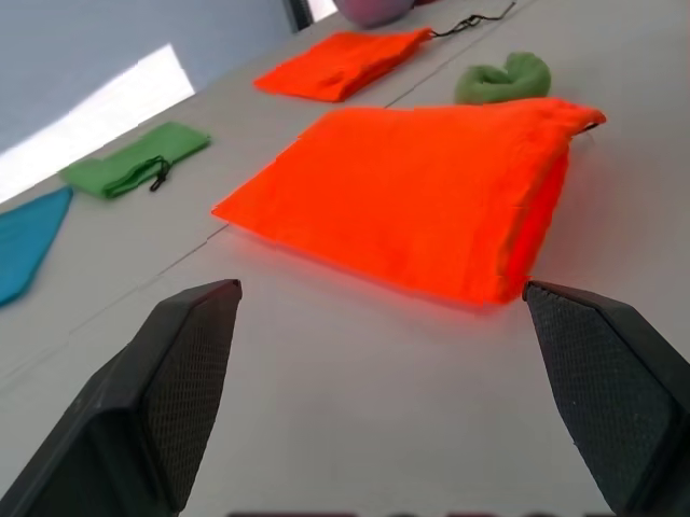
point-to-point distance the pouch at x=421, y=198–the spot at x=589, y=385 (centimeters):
14.4
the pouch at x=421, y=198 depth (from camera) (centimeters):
21.1
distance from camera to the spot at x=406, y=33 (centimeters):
47.4
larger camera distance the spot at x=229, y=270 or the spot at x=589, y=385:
spot at x=229, y=270
